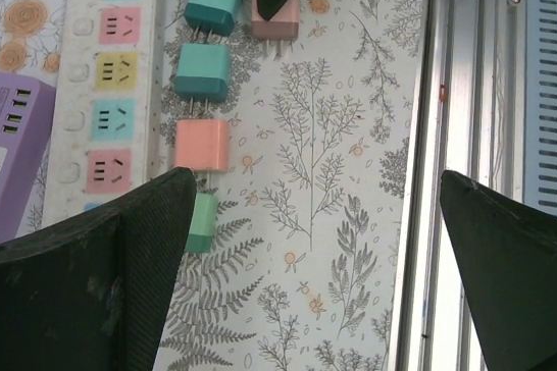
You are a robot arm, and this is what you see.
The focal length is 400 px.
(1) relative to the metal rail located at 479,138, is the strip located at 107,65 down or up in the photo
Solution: up
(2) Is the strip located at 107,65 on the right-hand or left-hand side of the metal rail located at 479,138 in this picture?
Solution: left
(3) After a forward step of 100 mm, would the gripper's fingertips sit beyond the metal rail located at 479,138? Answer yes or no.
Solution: no
